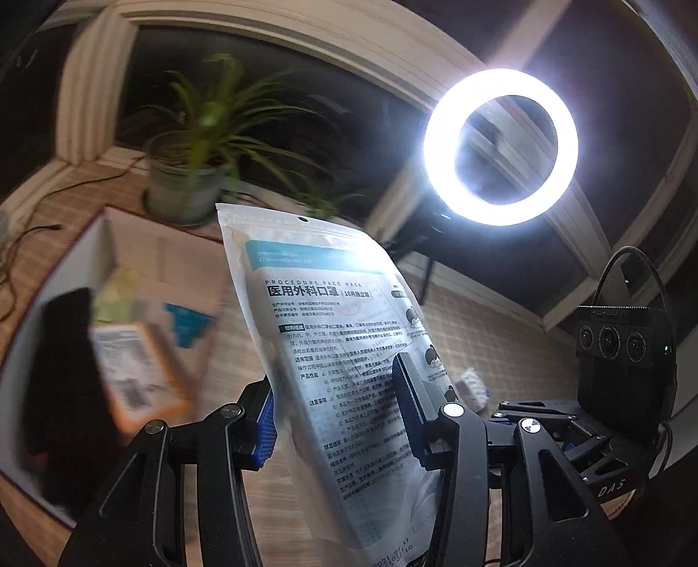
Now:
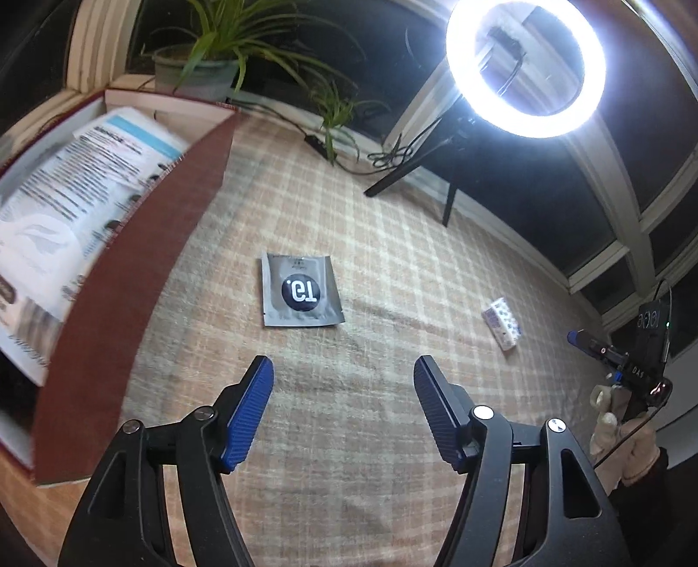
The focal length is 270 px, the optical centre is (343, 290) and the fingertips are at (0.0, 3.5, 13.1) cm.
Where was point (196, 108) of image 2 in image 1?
[200, 244]
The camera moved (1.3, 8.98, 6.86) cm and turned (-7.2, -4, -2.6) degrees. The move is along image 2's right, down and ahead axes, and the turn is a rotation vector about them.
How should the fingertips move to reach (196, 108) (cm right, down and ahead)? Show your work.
In image 1: (200, 244)
Lens distortion: too large to triangulate
Estimated depth ≈ 19.1 cm
Right of the camera ≈ -14.5 cm
Down from the camera ≈ -17.9 cm
Offset = (right, down, depth) - fingertips = (-14.5, -17.9, 19.1) - (0.0, 3.5, 13.1) = (-14.5, -21.4, 6.0) cm
Between the fingers? no
